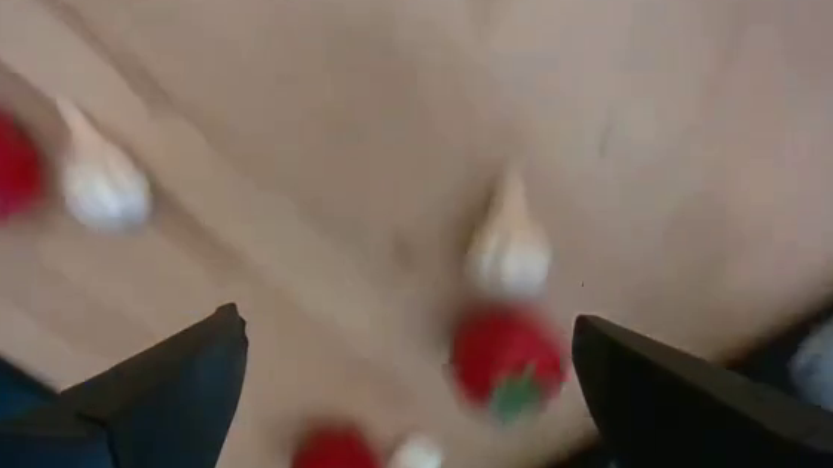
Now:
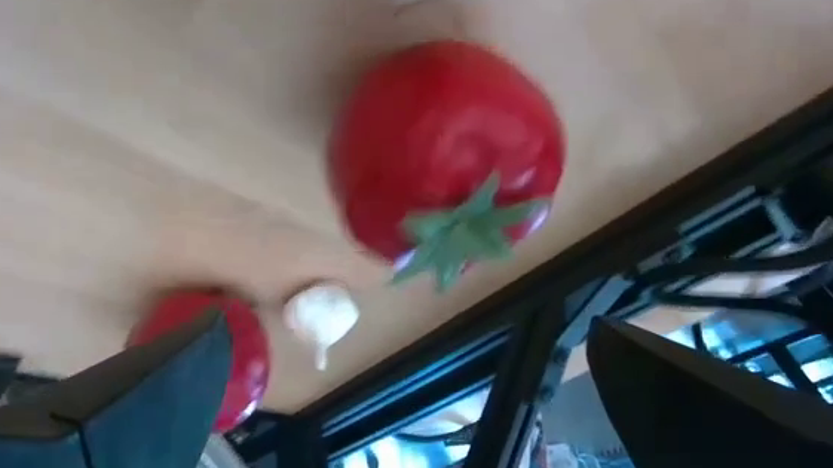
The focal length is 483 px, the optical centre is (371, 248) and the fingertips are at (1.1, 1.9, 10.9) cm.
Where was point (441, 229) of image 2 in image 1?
[510, 381]
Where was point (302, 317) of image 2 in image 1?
[404, 463]
